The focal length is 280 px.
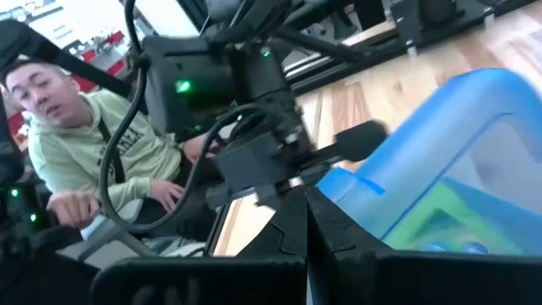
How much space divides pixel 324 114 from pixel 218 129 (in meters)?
0.292

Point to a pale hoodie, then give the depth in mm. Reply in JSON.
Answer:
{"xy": [76, 144], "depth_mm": 1001}

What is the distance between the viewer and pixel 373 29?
0.606 metres

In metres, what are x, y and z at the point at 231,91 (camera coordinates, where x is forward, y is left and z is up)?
(0.232, 0.036, 0.053)

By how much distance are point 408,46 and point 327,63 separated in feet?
0.538

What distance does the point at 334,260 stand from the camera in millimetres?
63

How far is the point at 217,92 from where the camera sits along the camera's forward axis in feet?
0.731

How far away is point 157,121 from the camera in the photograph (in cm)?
21.6

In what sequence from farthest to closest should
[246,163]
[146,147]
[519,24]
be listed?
[146,147], [519,24], [246,163]

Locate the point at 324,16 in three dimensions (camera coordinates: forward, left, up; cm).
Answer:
(83.7, -15.6, 42.1)

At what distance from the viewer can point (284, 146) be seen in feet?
0.643

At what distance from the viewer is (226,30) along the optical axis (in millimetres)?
224

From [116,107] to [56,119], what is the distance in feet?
0.781

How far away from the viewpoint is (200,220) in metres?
1.061

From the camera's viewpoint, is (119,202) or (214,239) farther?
(119,202)

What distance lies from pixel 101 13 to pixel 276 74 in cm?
373.0

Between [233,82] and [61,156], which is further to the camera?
[61,156]

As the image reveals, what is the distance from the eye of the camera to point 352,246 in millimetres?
62
